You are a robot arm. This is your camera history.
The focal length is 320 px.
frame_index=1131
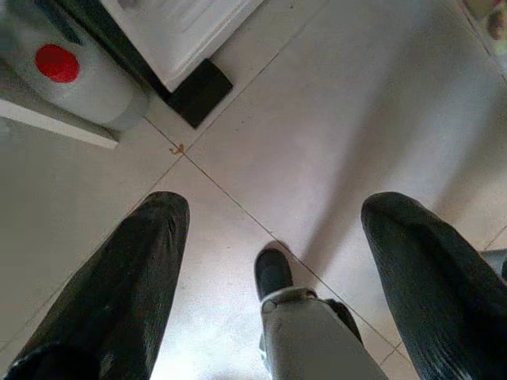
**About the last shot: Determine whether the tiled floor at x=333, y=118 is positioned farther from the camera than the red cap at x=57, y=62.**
yes

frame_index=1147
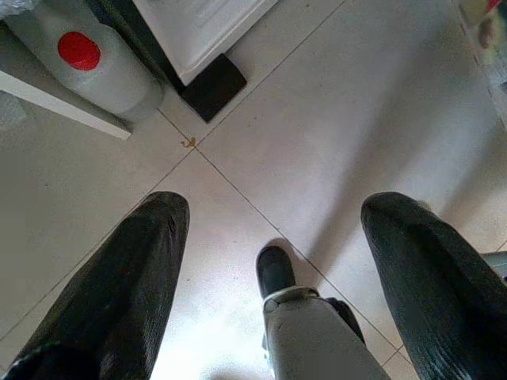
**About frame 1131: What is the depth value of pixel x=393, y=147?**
62.4 cm

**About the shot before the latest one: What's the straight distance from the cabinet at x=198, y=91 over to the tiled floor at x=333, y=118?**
25.9 cm

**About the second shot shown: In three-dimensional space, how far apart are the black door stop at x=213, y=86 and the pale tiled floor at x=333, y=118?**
23.8 cm

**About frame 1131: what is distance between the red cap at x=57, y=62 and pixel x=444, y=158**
65.9 cm

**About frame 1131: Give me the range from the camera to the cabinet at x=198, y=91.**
56.9 cm

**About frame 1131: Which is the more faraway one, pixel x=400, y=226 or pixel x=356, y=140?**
pixel x=356, y=140

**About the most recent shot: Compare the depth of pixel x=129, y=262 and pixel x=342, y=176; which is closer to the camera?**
pixel x=129, y=262

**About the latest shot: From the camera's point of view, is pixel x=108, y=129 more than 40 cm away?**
yes

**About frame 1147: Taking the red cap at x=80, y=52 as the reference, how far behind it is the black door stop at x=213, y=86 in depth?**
20.5 cm

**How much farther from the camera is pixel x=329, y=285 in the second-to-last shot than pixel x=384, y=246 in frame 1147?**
53.4 cm

